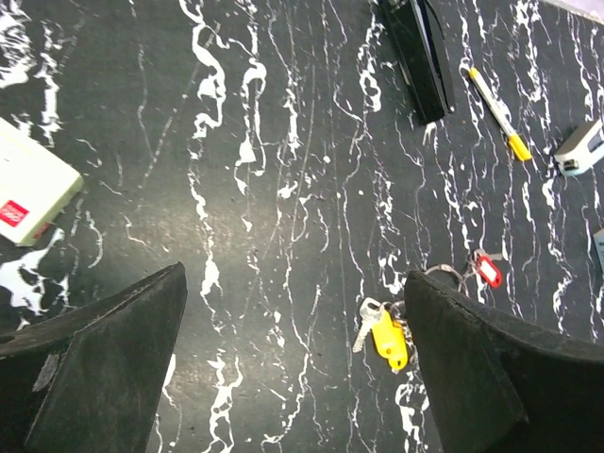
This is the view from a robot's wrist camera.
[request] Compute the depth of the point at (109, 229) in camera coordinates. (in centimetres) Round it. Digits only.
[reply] 27
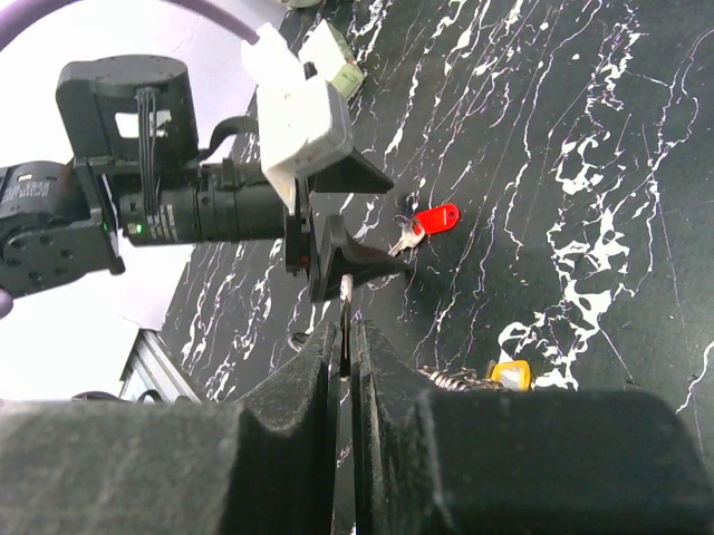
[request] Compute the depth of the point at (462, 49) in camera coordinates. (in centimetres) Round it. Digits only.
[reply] 40
